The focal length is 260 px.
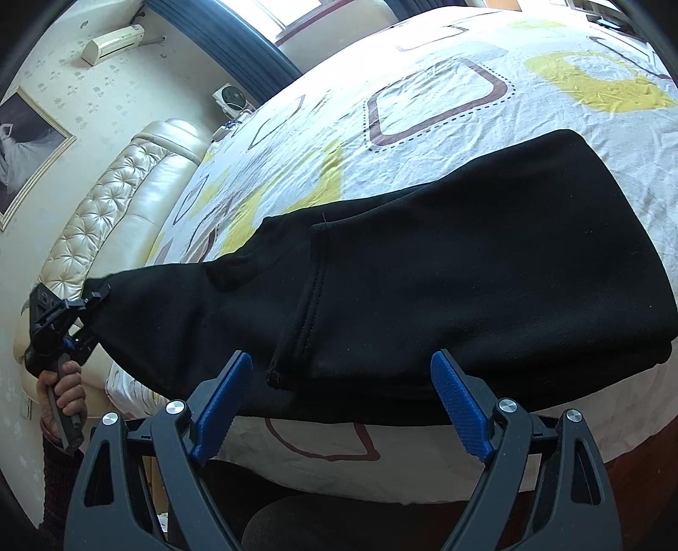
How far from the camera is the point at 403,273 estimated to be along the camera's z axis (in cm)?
15.7

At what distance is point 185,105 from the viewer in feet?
5.653

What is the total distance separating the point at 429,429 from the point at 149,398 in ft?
1.807

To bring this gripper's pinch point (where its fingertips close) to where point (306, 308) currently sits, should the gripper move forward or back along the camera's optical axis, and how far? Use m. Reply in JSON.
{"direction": "forward", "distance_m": 0.050}

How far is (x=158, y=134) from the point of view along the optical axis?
1.206m

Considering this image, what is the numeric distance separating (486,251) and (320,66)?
1397 mm

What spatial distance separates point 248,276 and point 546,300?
27.5cm

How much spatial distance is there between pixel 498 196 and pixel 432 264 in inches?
2.37

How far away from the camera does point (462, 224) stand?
0.474 ft

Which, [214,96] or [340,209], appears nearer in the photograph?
[340,209]

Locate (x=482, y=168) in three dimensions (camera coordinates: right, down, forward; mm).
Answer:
(88, -72, 135)

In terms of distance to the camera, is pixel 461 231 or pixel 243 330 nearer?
pixel 461 231

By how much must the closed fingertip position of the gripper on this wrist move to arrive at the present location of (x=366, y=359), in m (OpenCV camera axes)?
(0.012, 0.007, 0.015)

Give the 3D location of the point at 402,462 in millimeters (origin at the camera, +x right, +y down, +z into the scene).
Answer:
(38, 114, 134)

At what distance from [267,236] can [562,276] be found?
0.283 meters

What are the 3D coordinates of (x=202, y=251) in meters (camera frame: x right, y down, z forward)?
(-0.299, -0.067, 0.491)

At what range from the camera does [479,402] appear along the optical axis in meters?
0.071

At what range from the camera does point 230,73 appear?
201.6cm

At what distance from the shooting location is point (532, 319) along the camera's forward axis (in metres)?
0.098

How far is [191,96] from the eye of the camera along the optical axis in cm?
177.1

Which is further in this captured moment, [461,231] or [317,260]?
[317,260]

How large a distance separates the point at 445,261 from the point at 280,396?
0.153 metres

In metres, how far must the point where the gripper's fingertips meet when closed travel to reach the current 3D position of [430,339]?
0.045

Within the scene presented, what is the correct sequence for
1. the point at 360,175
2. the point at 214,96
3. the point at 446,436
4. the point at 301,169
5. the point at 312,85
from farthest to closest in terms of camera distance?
1. the point at 214,96
2. the point at 312,85
3. the point at 301,169
4. the point at 360,175
5. the point at 446,436

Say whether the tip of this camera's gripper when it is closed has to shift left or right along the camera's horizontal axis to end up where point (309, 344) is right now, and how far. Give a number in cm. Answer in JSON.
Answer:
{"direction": "left", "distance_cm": 2.4}

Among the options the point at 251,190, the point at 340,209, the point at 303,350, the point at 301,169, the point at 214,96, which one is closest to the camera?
the point at 303,350

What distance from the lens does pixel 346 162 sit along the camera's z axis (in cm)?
31.2
